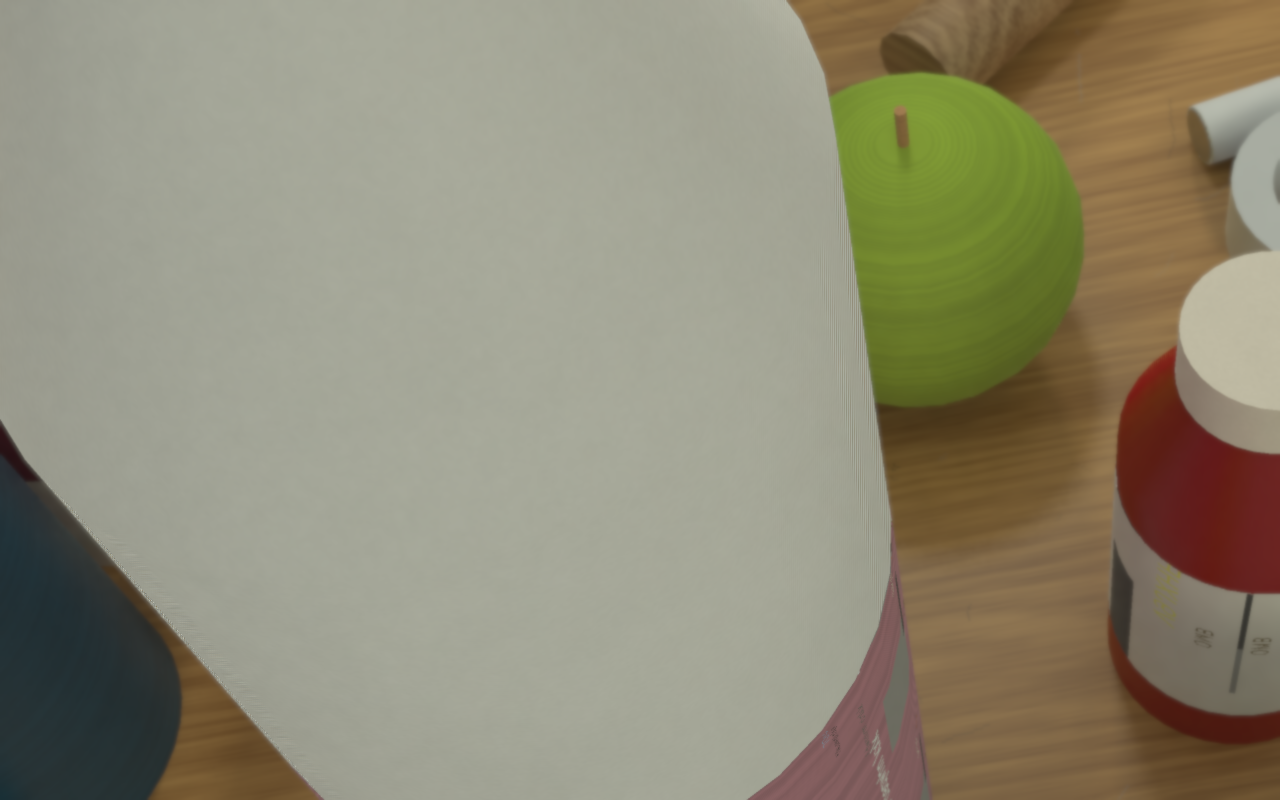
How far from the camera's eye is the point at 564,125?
0.522 feet

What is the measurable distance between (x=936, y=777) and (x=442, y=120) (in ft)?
0.889

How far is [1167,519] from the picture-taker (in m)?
0.328

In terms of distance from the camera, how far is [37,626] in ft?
1.219

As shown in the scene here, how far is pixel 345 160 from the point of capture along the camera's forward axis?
0.152 meters

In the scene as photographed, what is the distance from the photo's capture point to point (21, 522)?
1.205 ft

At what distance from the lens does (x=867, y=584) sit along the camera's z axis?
0.766ft

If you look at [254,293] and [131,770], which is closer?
[254,293]

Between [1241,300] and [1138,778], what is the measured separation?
0.119 m

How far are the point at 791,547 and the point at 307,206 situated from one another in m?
0.071

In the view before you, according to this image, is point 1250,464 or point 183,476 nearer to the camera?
point 183,476

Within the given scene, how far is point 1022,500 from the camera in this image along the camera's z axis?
0.424 metres

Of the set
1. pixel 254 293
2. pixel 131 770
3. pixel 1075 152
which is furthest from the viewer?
pixel 1075 152

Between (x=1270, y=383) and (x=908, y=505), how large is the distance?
0.135 meters

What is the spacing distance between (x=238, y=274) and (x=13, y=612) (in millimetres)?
228

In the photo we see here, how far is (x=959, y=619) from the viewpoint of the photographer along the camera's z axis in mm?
412

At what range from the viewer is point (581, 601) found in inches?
7.17

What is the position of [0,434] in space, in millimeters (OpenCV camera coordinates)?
(-133, 7, 407)

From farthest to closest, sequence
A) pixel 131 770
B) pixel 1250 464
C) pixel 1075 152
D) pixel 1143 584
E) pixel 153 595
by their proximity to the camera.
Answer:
pixel 1075 152, pixel 131 770, pixel 1143 584, pixel 1250 464, pixel 153 595

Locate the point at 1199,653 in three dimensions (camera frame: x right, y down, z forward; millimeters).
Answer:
(102, 46, 357)

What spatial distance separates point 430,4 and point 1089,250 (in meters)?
0.328

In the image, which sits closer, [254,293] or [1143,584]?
[254,293]

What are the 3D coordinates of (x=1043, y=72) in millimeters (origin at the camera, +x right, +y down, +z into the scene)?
(100, -81, 486)
